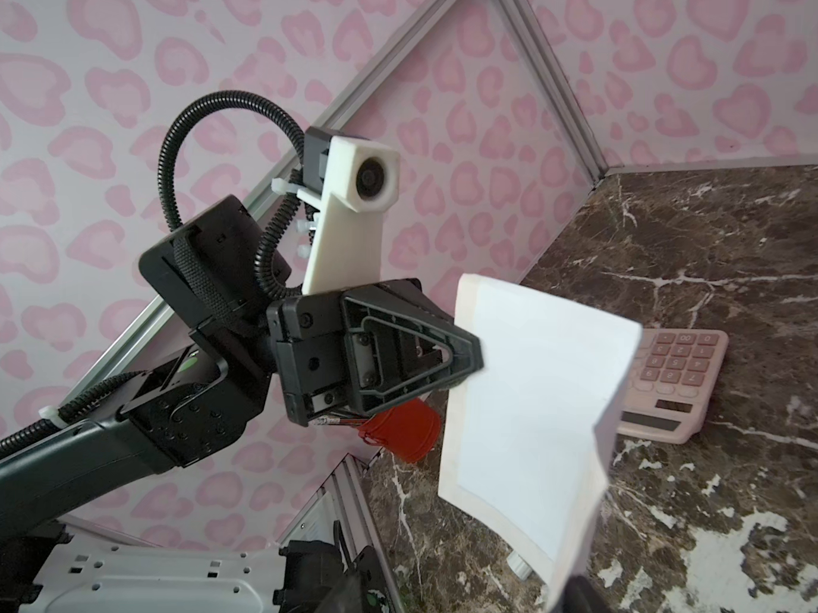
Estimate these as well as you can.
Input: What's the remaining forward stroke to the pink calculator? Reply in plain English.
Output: About 29.9 centimeters along the axis.
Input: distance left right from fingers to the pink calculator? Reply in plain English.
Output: Estimate: 23.4 centimeters right.
